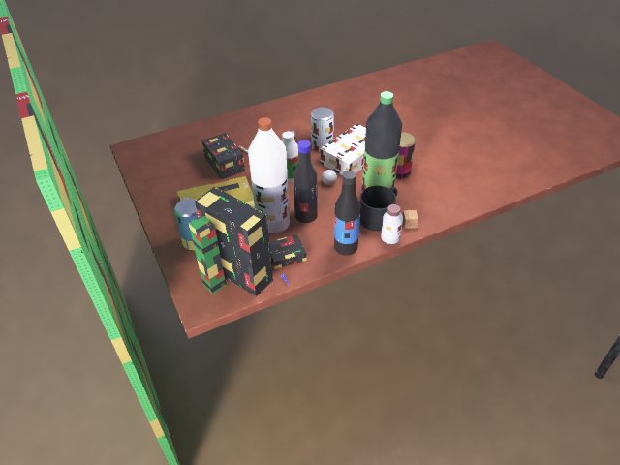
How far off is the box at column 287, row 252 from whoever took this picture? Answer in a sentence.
In camera coordinates, the box at column 287, row 252 has a depth of 1.35 m.
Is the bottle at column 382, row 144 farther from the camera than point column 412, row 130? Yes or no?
no
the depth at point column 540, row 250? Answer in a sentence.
Relative to the camera, point column 540, row 250 sits at a depth of 2.30 m.
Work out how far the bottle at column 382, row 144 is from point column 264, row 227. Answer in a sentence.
The distance from the bottle at column 382, row 144 to point column 264, row 227 is 0.38 m.
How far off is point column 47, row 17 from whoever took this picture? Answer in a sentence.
As far as I can tell, point column 47, row 17 is 3.94 m from the camera.
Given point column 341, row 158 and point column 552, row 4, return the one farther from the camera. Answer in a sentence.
Of point column 341, row 158 and point column 552, row 4, the more remote from the camera is point column 552, row 4.
